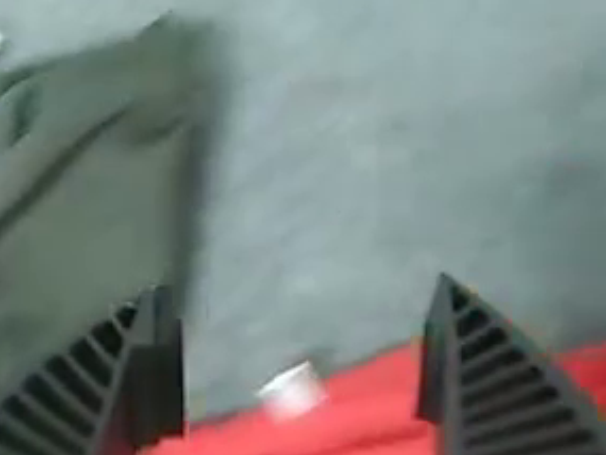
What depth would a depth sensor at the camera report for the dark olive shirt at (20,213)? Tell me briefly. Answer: The camera is separated from the dark olive shirt at (20,213) by 33.6 centimetres.
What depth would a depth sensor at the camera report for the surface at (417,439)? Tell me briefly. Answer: The camera is separated from the surface at (417,439) by 32.4 centimetres.
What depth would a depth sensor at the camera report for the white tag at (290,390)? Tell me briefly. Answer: The camera is separated from the white tag at (290,390) by 34.4 centimetres.
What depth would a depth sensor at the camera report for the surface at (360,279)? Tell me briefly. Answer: The camera is separated from the surface at (360,279) by 35.9 centimetres.
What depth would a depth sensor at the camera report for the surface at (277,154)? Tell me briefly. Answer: The camera is separated from the surface at (277,154) by 37.7 centimetres.
